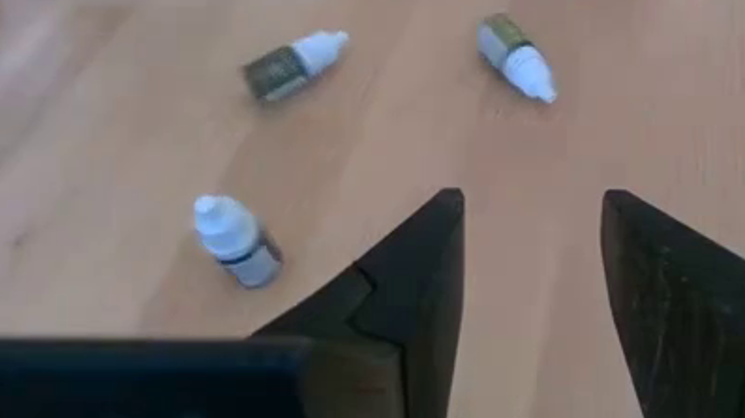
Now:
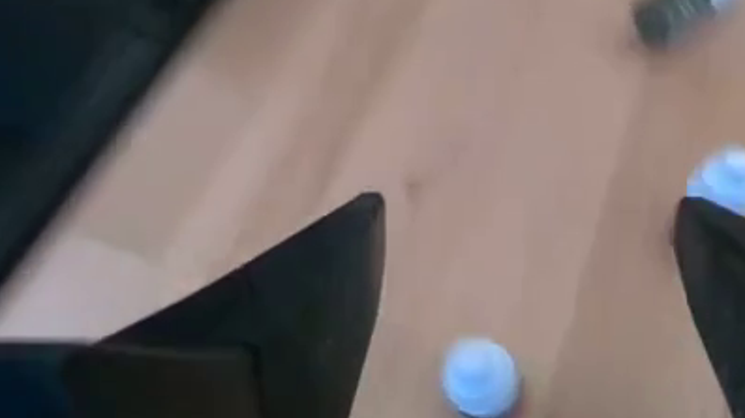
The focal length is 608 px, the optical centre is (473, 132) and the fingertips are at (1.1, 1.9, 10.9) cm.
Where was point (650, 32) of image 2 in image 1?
[257, 93]
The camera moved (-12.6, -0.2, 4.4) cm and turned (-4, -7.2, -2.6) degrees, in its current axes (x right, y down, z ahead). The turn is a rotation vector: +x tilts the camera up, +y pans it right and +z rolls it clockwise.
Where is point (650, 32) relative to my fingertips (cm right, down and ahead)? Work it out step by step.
Match in image 1: (257, 93)
Lens distortion: small
With the camera's turn undone = (257, 93) rotated by (4, 7.2, 2.6) degrees = (341, 44)
Shift in x = 341 - 650 = -309 px
Pixels from centre = 341 - 473 = -132 px
Depth = (focal length · move right - pixels from centre · move ahead) / shift = (608 · (-12.6) - (-132) · 4.4) / (-309) = (-7660.8 - (-580.8)) / (-309) = -7080 / (-309) = 22.9 cm
Right of the camera = (x - centre x) · depth / focal length = (650 - 473) · 22.9 / 608 = 6.7 cm
Down from the camera = (y - centre y) · depth / focal length = (32 - 132) · 22.9 / 608 = -3.8 cm
Offset = (right, down, depth) - fingertips = (6.7, -3.8, 22.9) - (1.1, 1.9, 10.9) = (5.6, -5.7, 12.0) cm
Is that point where the fingertips would close? no
